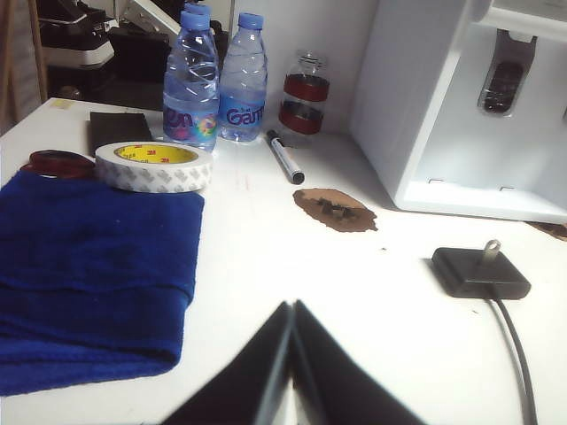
Operator: Looking from the camera, how much further away is point [177, 68] than point [221, 341], in mm? Reply in plain English.
Robot: Point [177, 68] sits deeper in the scene than point [221, 341], by 181 mm.
Operator: Please tell me the depth of point [425, 120] as seen from the camera. (in mm) Reply in plain English.
Robot: Point [425, 120] sits 419 mm from the camera.
Operator: Point [422, 85] nearer to the lens than point [45, 232]?
Robot: no
Operator: Which one is more in the foreground, point [492, 401] or point [402, 107]? Reply in plain English.
Robot: Measured from the camera, the closer of point [492, 401] and point [402, 107] is point [492, 401].
Operator: Length of the straight line joining point [177, 68] and point [425, 120], in mm? Reply in plain English.
Robot: The straight-line distance between point [177, 68] and point [425, 120] is 283 mm.
Operator: How far do you reckon point [422, 85] is from point [221, 341], in mm? Reply in plain English.
Robot: The 3D distance between point [422, 85] and point [221, 341] comes to 326 mm.
